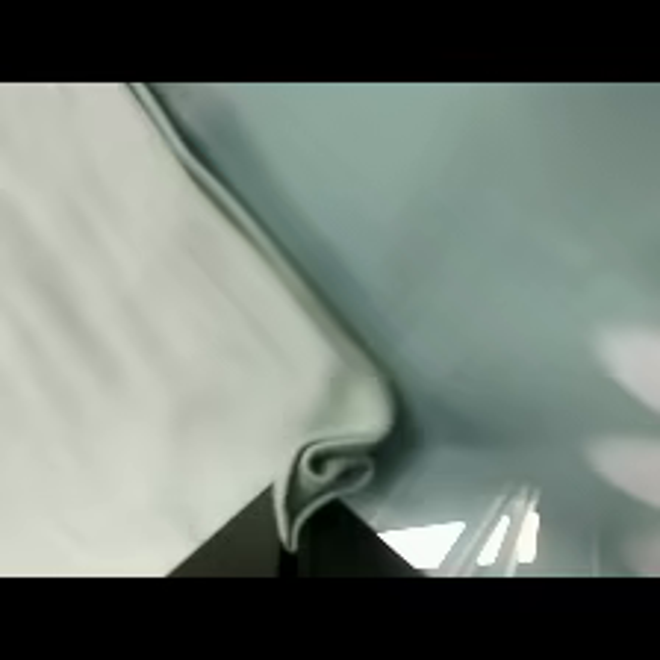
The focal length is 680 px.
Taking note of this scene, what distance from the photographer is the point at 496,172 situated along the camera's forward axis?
123 millimetres

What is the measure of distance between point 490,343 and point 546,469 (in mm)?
32

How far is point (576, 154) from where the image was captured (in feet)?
0.372

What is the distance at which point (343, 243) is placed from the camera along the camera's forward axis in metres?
0.151

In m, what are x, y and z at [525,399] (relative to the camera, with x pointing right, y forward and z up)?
(0.051, 0.144, -0.007)

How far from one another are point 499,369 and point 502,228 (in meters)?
0.032

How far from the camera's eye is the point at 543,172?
0.118m

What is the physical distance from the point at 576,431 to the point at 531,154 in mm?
58

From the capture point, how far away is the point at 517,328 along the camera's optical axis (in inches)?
5.37

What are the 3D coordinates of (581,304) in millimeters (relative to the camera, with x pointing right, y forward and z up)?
(55, 126, 11)

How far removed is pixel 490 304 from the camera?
5.40 inches

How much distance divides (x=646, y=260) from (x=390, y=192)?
0.049 meters

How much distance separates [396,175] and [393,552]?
0.078m

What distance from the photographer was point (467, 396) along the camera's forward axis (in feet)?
0.500

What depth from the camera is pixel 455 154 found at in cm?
12.6

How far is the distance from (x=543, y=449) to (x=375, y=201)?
0.212ft

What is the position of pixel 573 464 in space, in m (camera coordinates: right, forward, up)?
(0.061, 0.145, -0.021)

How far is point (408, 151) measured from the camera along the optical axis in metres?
0.131
